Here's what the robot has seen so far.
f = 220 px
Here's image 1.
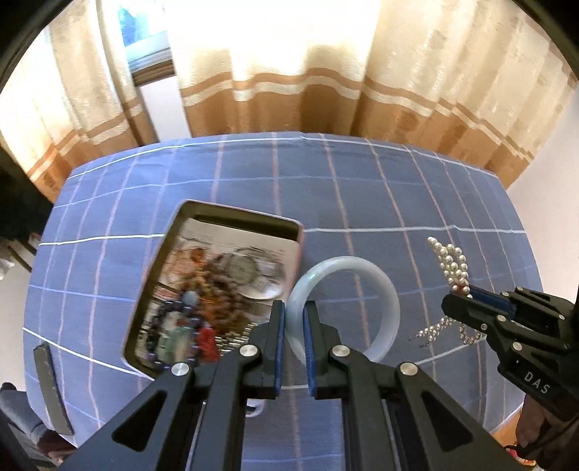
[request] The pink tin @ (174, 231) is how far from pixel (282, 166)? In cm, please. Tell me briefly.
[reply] About 18.6 centimetres apart.
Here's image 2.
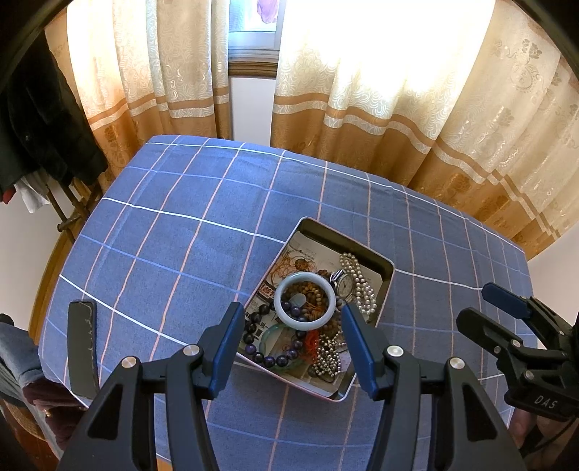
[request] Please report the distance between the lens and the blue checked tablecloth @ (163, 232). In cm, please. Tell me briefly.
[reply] 31.4 centimetres.
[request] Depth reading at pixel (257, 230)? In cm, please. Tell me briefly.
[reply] 33.6 centimetres from the camera.
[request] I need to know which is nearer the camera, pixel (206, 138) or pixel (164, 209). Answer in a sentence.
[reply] Pixel (164, 209) is closer.
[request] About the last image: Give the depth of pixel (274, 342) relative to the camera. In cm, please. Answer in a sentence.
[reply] I'd say 26.1 centimetres.
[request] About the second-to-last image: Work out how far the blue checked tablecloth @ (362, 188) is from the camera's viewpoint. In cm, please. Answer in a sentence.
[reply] I'd estimate 32.0 centimetres.
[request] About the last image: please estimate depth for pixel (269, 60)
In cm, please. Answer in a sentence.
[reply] The camera is 53.6 centimetres from pixel (269, 60).
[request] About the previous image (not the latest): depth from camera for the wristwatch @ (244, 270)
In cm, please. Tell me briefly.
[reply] 23.2 centimetres, roughly.
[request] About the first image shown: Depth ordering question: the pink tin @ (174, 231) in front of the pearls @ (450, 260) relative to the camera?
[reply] nope
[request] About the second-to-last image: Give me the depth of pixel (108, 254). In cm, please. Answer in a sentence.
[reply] That's 24.3 centimetres.
